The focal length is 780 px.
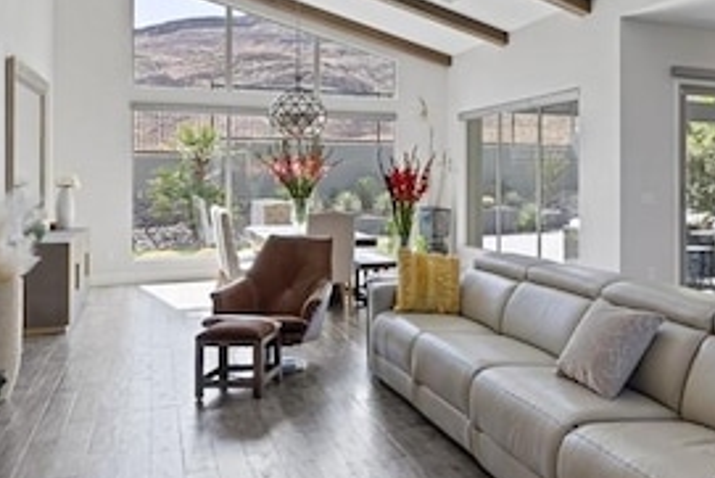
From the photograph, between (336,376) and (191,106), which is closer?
(336,376)

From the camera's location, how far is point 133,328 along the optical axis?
23.9 feet

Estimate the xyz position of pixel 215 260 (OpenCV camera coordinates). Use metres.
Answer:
(-1.68, 0.24, 10.60)

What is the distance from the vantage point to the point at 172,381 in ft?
17.8

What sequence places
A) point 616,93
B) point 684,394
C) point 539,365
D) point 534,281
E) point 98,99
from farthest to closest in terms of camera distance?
point 98,99
point 616,93
point 534,281
point 539,365
point 684,394

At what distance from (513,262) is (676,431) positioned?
2.17 meters

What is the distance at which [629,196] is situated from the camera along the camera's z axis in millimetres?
6718

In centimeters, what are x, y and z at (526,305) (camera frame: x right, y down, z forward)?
(93, 36, 416)

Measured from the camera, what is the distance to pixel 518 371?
11.3ft

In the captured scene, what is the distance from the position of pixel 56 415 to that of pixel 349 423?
1.63 metres

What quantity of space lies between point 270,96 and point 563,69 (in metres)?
4.44

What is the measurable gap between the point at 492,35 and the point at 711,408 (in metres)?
7.17

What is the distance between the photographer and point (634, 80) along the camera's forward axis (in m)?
6.71

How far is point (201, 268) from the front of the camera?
34.9 ft

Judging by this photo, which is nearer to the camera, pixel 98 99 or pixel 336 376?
pixel 336 376

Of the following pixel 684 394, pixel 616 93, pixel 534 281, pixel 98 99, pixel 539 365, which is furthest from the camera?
pixel 98 99

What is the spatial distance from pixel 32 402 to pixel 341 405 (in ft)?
5.84

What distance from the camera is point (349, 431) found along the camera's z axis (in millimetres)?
4174

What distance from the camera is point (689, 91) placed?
6982mm

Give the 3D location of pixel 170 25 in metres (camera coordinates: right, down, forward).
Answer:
(-2.26, -2.74, 10.59)

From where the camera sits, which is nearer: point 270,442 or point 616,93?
point 270,442

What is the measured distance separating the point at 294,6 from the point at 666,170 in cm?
575

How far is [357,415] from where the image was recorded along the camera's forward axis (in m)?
4.44
